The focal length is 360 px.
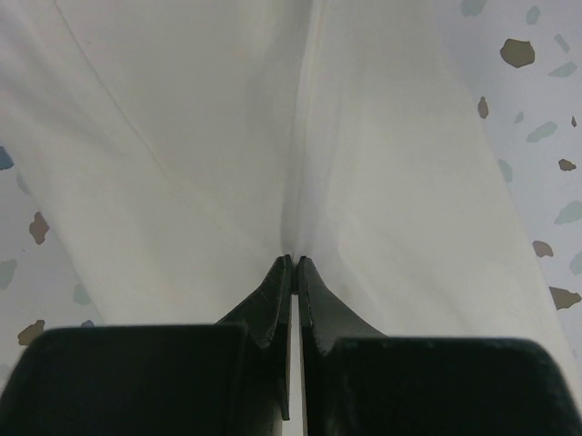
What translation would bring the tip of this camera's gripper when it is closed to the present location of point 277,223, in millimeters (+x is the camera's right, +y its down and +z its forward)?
(-10, -18, 46)

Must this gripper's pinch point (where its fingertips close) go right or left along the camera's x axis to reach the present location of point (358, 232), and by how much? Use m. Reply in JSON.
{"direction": "right", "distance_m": 0.035}

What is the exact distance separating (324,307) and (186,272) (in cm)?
12.5

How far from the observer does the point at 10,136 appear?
183 mm

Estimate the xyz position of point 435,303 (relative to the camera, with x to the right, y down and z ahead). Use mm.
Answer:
(78, 46, 204)

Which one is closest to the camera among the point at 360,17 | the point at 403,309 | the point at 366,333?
the point at 366,333

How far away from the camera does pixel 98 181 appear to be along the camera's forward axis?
188 millimetres

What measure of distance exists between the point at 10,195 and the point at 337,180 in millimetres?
175

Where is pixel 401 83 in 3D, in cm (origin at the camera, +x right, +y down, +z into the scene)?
(5.4, -7.4, 18.7)

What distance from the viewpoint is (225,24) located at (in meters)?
0.180

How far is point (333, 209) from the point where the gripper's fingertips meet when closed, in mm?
57

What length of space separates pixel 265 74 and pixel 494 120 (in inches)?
4.90

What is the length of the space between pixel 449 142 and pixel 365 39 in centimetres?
7.0

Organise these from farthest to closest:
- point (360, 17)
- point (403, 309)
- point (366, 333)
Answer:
point (403, 309) > point (360, 17) > point (366, 333)

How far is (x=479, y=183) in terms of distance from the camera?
7.65 inches

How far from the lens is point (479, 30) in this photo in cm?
18.5

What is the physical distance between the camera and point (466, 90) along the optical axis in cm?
18.9

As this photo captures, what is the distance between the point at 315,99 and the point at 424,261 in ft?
0.349

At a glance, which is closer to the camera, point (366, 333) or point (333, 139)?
point (366, 333)

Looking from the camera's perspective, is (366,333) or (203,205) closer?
(366,333)

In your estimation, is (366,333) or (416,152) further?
(416,152)

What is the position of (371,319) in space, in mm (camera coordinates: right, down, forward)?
(42, 55, 204)

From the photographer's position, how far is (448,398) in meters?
0.030

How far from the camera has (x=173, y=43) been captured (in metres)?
0.181

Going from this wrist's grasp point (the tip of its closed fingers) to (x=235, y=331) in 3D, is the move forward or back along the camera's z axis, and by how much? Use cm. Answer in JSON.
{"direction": "back", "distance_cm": 11.3}

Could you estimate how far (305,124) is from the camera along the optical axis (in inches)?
7.41
